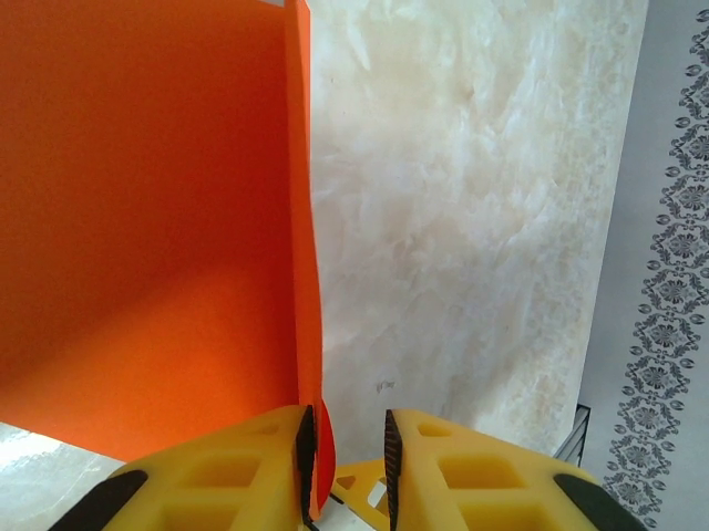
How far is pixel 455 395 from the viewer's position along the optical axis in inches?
10.98

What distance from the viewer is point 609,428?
61.7 cm

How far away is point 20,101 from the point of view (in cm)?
9.0

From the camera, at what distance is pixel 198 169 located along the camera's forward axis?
0.12 metres

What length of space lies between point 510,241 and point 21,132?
277 mm

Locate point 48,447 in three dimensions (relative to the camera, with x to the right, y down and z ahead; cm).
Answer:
(-7.4, 4.4, 10.7)

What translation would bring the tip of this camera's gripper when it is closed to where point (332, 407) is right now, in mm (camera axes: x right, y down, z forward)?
(-7, 25, 94)

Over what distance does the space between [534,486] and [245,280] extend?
103 millimetres

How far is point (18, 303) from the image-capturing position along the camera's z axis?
0.317 ft

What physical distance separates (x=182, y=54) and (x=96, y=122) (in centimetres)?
2.9

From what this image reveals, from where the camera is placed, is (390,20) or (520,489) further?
(390,20)

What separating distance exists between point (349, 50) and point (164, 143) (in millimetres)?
80

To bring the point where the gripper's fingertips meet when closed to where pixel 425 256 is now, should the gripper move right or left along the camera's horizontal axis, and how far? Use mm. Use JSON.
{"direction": "right", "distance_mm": 39}

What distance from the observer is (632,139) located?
560mm

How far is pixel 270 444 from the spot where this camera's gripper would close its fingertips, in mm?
25

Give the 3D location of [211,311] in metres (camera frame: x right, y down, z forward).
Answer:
(-0.042, 0.013, 0.133)

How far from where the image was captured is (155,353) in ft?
0.40

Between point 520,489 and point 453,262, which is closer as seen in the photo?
point 520,489

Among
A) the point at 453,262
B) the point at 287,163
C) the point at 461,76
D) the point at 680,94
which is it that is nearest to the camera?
the point at 287,163

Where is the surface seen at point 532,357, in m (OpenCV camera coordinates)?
(0.164, 0.079, 0.385)

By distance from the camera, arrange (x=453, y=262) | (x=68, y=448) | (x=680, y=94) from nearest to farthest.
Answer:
1. (x=68, y=448)
2. (x=453, y=262)
3. (x=680, y=94)

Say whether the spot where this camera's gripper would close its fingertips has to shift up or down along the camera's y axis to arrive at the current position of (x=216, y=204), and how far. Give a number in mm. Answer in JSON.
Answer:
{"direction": "up", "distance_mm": 53}

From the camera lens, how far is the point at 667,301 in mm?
555

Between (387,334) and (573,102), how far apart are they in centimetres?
26.9

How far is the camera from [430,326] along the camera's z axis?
0.780 ft

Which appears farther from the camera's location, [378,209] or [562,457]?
[562,457]

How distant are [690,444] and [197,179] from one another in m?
0.70
